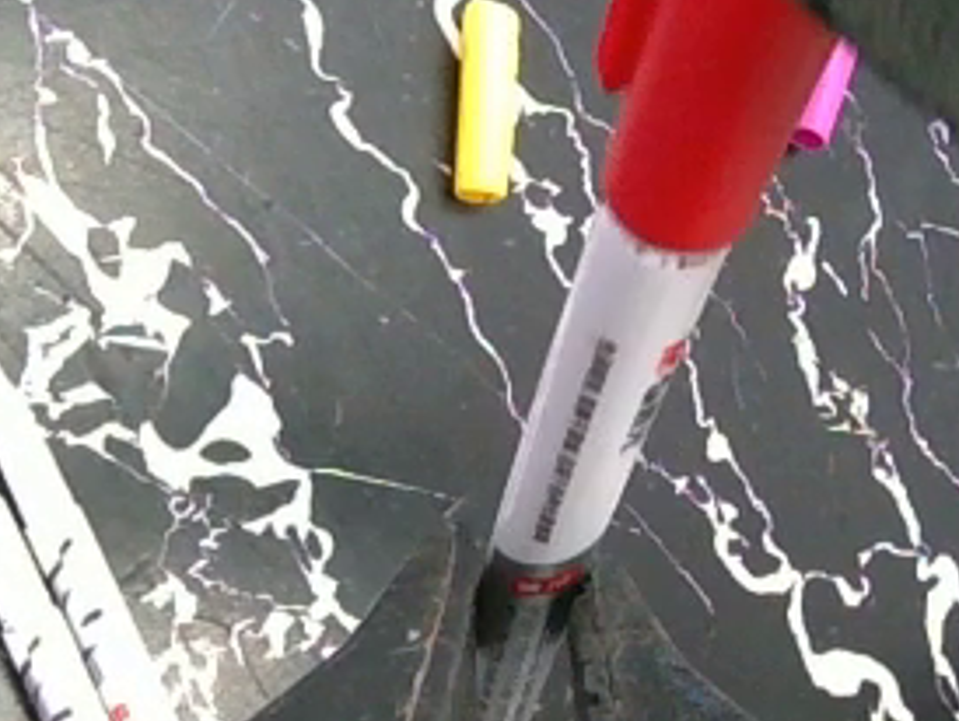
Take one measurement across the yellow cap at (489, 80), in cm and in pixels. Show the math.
Actual size: about 4.3 cm
Endpoints: (482, 202), (495, 3)
Apparent size = sqrt((495 - 482)^2 + (202 - 3)^2) = 199 px
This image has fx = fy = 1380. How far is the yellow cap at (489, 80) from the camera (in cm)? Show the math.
Distance from the camera = focal length * actual size / apparent size = 1380 * 4.3 / 199 = 29.8 cm
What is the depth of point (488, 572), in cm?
13.4
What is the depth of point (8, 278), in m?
0.237
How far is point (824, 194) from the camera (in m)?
0.364
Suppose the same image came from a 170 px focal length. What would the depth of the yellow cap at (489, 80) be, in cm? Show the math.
Distance from the camera = focal length * actual size / apparent size = 170 * 4.3 / 199 = 3.7 cm
